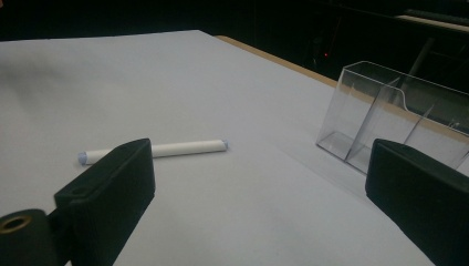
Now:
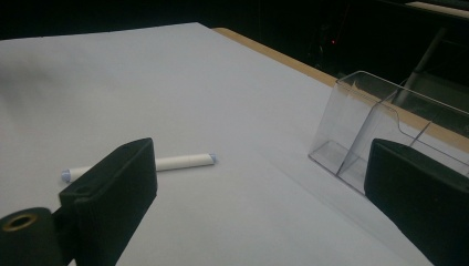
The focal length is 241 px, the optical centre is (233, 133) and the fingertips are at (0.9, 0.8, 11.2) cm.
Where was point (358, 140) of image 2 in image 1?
[362, 131]
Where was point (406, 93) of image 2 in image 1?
[407, 83]
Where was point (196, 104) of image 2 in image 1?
[204, 99]
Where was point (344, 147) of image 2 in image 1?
[349, 137]
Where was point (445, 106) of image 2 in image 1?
[446, 91]
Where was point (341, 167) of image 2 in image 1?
[348, 154]
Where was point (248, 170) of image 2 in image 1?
[259, 156]
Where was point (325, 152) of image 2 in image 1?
[332, 141]
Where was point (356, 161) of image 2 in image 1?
[362, 149]
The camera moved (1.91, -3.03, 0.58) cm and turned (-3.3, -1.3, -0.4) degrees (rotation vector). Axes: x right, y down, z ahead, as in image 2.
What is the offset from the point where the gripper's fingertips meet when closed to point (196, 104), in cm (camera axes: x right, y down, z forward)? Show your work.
In image 1: (204, 99)
Lens distortion: small
With the camera's turn undone = (204, 99) rotated by (3.3, 1.3, 0.4) degrees = (210, 85)
Shift in y = 85 - 104 = -19 px
Pixels from centre = 85 - 133 = -48 px
Depth = (focal length * move down - pixels from centre * move ahead) / shift = (241 * (-3.03) - (-48) * 0.58) / (-19) = (-730.23 - (-27.84)) / (-19) = -702.39 / (-19) = 37.0 cm
Right of the camera = (x - centre x) * depth / focal length = (196 - 233) * 37.0 / 241 = -5.7 cm
Down from the camera = (y - centre y) * depth / focal length = (104 - 133) * 37.0 / 241 = -4.5 cm
Offset = (right, down, depth) - fingertips = (-5.7, -4.5, 37.0) - (0.9, 0.8, 11.2) = (-6.6, -5.3, 25.8) cm
Is that point where the fingertips would close? no
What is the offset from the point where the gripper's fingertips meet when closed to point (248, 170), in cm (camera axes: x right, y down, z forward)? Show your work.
In image 1: (259, 156)
Lens distortion: small
With the camera's turn undone = (259, 156) rotated by (3.3, 1.3, 0.4) degrees = (264, 142)
Shift in y = 142 - 170 = -28 px
Pixels from centre = 142 - 133 = 9 px
Depth = (focal length * move down - pixels from centre * move ahead) / shift = (241 * (-3.03) - 9 * 0.58) / (-28) = (-730.23 - 5.22) / (-28) = -735.45 / (-28) = 26.3 cm
Right of the camera = (x - centre x) * depth / focal length = (248 - 233) * 26.3 / 241 = 1.6 cm
Down from the camera = (y - centre y) * depth / focal length = (170 - 133) * 26.3 / 241 = 4.0 cm
Offset = (right, down, depth) - fingertips = (1.6, 4.0, 26.3) - (0.9, 0.8, 11.2) = (0.7, 3.2, 15.1) cm
Is that point where the fingertips would close? no
